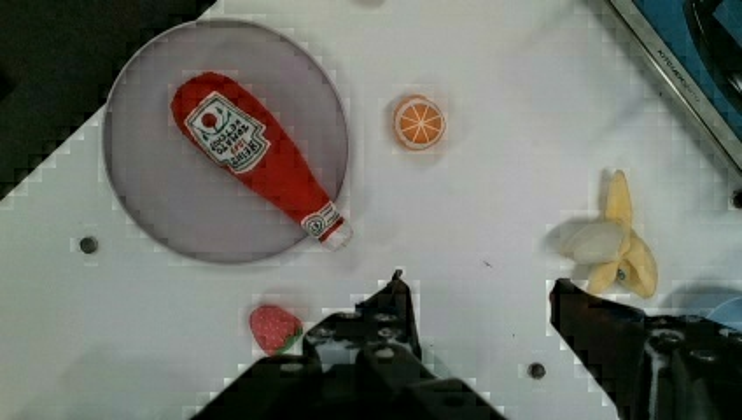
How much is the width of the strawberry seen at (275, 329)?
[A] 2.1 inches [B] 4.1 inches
A

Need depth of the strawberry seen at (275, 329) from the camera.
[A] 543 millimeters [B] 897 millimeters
A

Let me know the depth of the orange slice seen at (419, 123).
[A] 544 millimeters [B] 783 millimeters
A

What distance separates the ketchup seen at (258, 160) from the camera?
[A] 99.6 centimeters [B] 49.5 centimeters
B

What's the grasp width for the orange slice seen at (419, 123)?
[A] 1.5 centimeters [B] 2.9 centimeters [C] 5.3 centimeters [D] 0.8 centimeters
C

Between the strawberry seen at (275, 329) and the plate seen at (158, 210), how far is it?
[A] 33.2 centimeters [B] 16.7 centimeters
B

